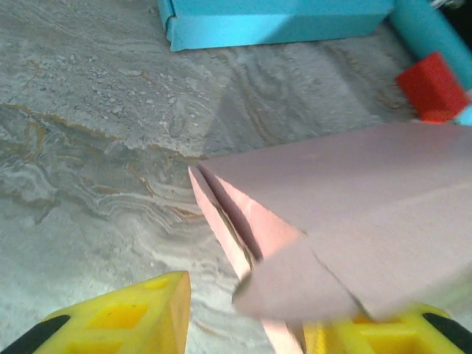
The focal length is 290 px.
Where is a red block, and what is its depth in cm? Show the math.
Location: (433, 87)
Opposite edges: (415, 63), (451, 119)
Span in the image = √((451 - 415)² + (119 - 63)²) = 67 px
Physical span ≈ 6.1 cm
Distance from the camera = focal length × physical span / span in the image = 290 × 6.1 / 67 = 26.4 cm
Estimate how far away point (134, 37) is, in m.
0.209
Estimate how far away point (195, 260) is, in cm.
19.9
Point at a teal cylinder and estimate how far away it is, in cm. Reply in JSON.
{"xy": [436, 37], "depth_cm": 26.6}
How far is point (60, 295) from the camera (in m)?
0.172
